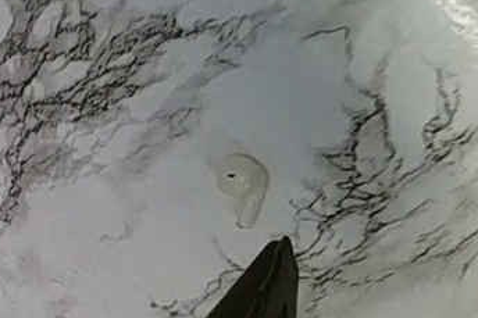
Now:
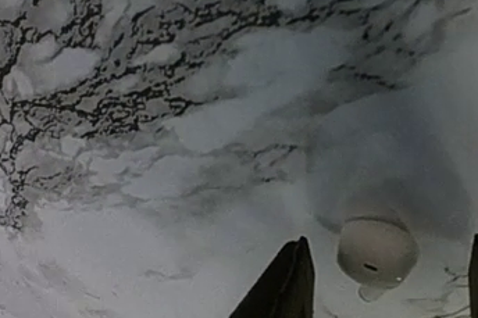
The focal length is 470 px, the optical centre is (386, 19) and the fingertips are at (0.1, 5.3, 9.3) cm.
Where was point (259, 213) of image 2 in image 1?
[174, 161]
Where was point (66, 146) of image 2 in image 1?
[59, 131]
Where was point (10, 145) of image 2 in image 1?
[18, 139]
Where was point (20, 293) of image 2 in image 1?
out of view
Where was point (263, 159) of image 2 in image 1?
[175, 119]
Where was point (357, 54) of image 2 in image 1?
[218, 49]
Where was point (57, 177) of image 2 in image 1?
[49, 159]
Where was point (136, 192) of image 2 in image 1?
[101, 159]
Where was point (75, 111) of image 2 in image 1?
[70, 103]
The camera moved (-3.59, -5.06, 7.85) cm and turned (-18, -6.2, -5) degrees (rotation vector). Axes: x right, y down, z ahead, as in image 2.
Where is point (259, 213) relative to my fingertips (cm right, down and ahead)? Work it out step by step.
Match in image 1: (174, 161)
Lens distortion: noticeable, but triangulation still works here
Without the rotation = (174, 161) rotated by (18, 6.2, 5) degrees = (235, -9)
Shift in y = -9 - 213 = -222 px
Pixels from centre = -9 - 19 = -28 px
Depth = (focal length × move down - pixels from centre × move ahead) / shift = (470 × (-5.06) - (-28) × 7.85) / (-222) = (-2378.2 - (-219.8)) / (-222) = -2158.4 / (-222) = 9.7 cm
Right of the camera ≈ -2.9 cm
Down from the camera ≈ 4.4 cm
From the fingertips = (right, down, depth) - fingertips = (-2.9, 4.4, 9.7) - (0.1, 5.3, 9.3) = (-3.0, -0.9, 0.4) cm
Is that point where the fingertips would close? maybe
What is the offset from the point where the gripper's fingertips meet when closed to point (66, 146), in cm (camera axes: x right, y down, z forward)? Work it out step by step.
Match in image 1: (59, 131)
Lens distortion: noticeable, but triangulation still works here
Without the rotation = (59, 131) rotated by (18, 6.2, 5) degrees = (132, -46)
Shift in y = -46 - 146 = -192 px
Pixels from centre = -46 - 19 = -65 px
Depth = (focal length × move down - pixels from centre × move ahead) / shift = (470 × (-5.06) - (-65) × 7.85) / (-192) = (-2378.2 - (-510.25)) / (-192) = -1867.95 / (-192) = 9.7 cm
Right of the camera ≈ -8.2 cm
Down from the camera ≈ 3.2 cm
From the fingertips = (right, down, depth) - fingertips = (-8.2, 3.2, 9.7) - (0.1, 5.3, 9.3) = (-8.3, -2.1, 0.4) cm
Is that point where the fingertips would close? no
